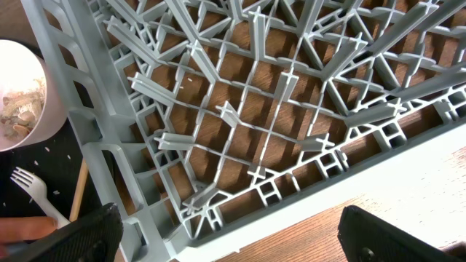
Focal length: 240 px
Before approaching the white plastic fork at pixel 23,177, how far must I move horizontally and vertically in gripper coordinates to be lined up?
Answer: left 26.1 centimetres, then down 10.5 centimetres
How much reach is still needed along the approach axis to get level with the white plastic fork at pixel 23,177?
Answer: 16.8 centimetres
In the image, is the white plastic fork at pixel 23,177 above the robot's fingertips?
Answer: yes
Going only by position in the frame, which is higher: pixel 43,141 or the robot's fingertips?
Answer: pixel 43,141
